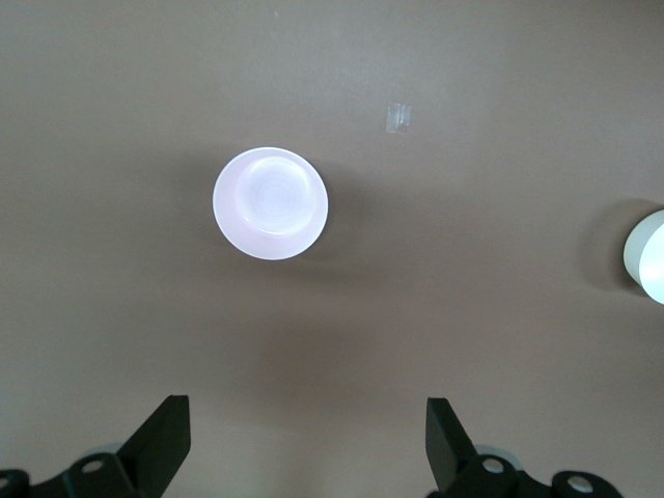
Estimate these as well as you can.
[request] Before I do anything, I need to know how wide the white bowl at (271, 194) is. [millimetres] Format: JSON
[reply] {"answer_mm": 127}
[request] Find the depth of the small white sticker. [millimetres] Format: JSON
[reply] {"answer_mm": 434}
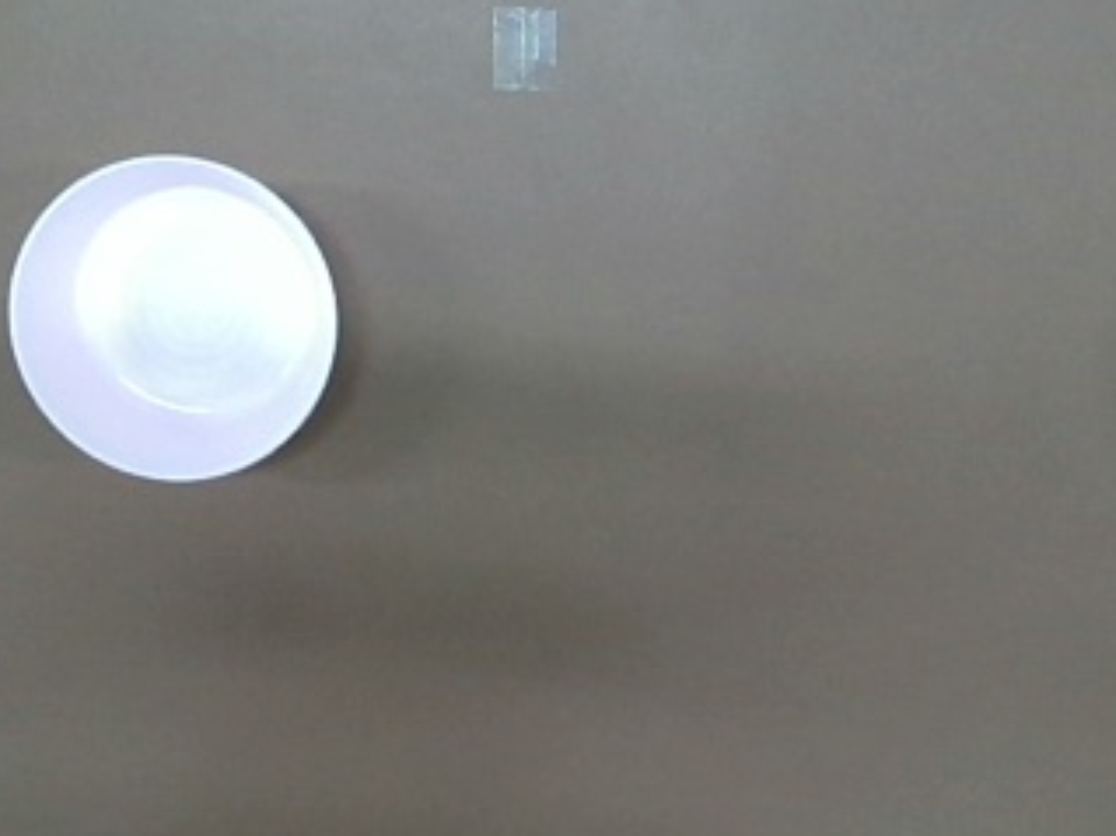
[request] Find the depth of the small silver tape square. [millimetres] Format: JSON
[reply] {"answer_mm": 511}
